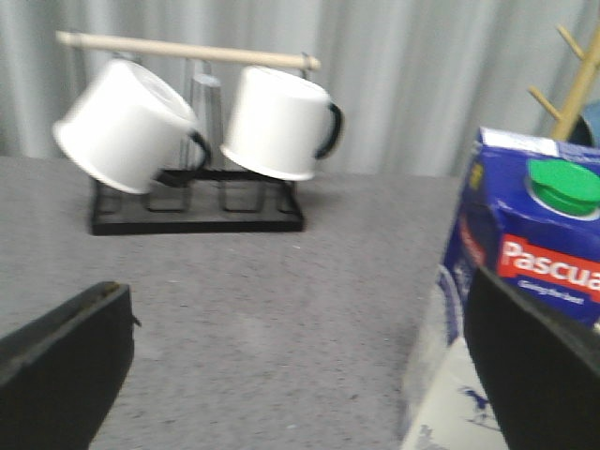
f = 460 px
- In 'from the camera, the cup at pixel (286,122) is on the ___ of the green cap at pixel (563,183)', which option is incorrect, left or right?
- right
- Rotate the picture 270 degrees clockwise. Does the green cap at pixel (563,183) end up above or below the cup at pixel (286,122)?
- above
